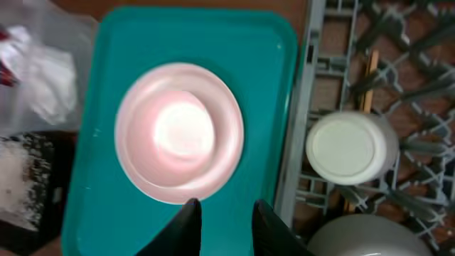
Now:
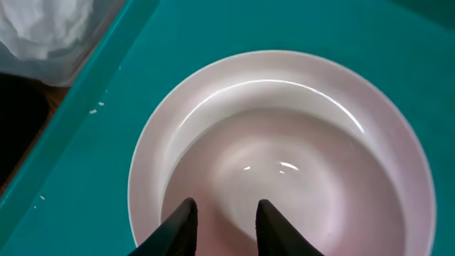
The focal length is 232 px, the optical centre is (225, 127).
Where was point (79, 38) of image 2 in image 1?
[76, 104]
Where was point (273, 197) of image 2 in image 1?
[185, 135]
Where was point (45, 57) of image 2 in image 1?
[63, 120]
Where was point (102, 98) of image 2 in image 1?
[97, 126]
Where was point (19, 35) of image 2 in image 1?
[50, 113]
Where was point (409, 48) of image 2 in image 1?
[216, 41]
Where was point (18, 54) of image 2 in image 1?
[51, 122]
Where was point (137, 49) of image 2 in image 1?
[104, 97]
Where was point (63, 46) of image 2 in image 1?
[70, 111]
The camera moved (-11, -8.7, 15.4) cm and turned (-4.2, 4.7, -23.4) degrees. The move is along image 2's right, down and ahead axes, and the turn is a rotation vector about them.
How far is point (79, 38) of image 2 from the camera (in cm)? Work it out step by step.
Same point in image 1: (76, 104)
Lens distortion: small
Corrected for the turn = (76, 104) rotated by (4.2, -4.7, 23.4) degrees = (72, 19)
Disparity in y = 19 - 38 = -19 px
Pixels from centre = 19 - 127 = -108 px
Depth = (focal length · move down - pixels from centre · move ahead) / disparity = (232 · (-8.7) - (-108) · 15.4) / (-19) = (-2018.4 - (-1663.2)) / (-19) = -355.2 / (-19) = 18.7 cm
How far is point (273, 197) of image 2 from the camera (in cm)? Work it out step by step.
Same point in image 1: (185, 135)
Lens distortion: small
Corrected for the turn = (185, 135) rotated by (4.2, -4.7, 23.4) degrees = (169, 98)
Disparity in x = 169 - 273 = -104 px
Pixels from centre = 169 - 225 = -56 px
Depth = (focal length · move right - pixels from centre · move ahead) / disparity = (232 · (-11) - (-56) · 15.4) / (-104) = (-2552 - (-862.4)) / (-104) = -1689.6 / (-104) = 16.2 cm
